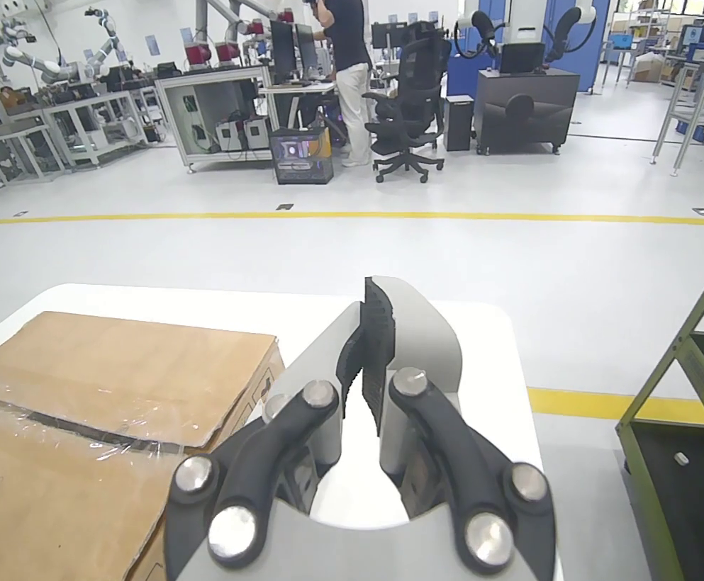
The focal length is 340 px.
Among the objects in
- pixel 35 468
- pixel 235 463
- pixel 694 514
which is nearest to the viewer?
pixel 235 463

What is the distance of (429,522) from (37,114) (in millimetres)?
5637

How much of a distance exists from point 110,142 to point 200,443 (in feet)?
17.451

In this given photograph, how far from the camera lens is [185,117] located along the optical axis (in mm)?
3340

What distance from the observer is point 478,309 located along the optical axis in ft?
1.766

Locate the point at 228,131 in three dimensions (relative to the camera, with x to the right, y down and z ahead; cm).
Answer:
(-120.0, -152.8, 335.8)

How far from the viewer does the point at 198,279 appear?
6.086ft

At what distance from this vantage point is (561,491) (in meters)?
0.818

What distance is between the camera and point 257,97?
334.3cm

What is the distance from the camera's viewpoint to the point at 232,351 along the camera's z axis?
297mm

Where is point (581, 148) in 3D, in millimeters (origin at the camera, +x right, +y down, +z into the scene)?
(2130, -1331, 3013)

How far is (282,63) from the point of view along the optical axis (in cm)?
281.4

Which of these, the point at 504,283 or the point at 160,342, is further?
the point at 504,283

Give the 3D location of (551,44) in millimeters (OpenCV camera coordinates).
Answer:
(1783, -2221, 2895)

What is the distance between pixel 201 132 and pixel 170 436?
3.823 m

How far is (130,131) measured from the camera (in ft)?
14.455

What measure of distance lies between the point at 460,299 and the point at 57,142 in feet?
16.580

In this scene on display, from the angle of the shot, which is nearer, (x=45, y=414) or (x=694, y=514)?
(x=45, y=414)

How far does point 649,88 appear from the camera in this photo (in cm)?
479.0

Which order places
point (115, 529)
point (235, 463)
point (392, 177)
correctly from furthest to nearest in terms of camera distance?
1. point (392, 177)
2. point (115, 529)
3. point (235, 463)

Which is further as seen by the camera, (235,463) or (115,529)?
(115,529)

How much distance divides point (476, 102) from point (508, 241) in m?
1.985

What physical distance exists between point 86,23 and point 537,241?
664.2 centimetres
